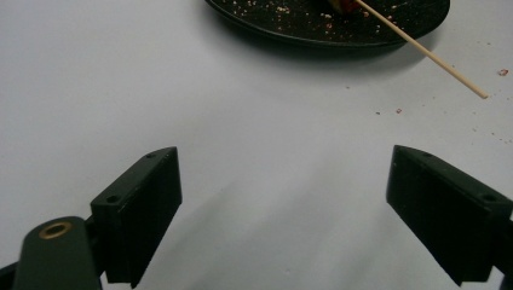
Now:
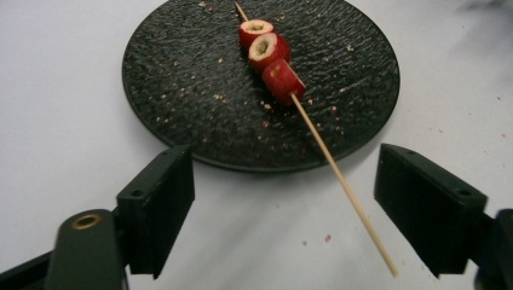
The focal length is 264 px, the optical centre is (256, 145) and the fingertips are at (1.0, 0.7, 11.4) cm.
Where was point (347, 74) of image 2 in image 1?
out of view
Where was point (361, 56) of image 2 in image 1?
out of view
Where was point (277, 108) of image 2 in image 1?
[337, 18]
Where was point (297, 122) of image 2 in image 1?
[357, 27]
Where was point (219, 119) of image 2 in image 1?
[285, 21]
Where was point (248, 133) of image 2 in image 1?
[314, 30]
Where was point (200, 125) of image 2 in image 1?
[270, 22]
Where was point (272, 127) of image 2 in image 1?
[336, 28]
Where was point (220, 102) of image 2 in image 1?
[284, 12]
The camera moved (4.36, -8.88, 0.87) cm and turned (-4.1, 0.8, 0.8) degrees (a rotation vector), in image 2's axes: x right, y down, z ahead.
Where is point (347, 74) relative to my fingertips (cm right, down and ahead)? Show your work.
In image 1: out of view, so can't triangulate
Depth ≈ 20.7 cm
Right of the camera = (x − centre x) × depth ÷ focal length = (347 − 256) × 20.7 ÷ 264 = 7.1 cm
Down from the camera = (y − centre y) × depth ÷ focal length = (74 − 145) × 20.7 ÷ 264 = -5.6 cm
From the fingertips = (right, down, depth) − fingertips = (7.1, -5.6, 20.7) − (1.0, 0.7, 11.4) = (6.1, -6.3, 9.3) cm
Would closing now pinch that exact spot? no
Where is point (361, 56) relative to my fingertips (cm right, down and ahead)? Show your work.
In image 1: out of view, so can't triangulate
Depth ≈ 21.4 cm
Right of the camera = (x − centre x) × depth ÷ focal length = (361 − 256) × 21.4 ÷ 264 = 8.5 cm
Down from the camera = (y − centre y) × depth ÷ focal length = (56 − 145) × 21.4 ÷ 264 = -7.2 cm
From the fingertips = (right, down, depth) − fingertips = (8.5, -7.2, 21.4) − (1.0, 0.7, 11.4) = (7.5, -7.9, 10.0) cm
Would closing now pinch that exact spot? no
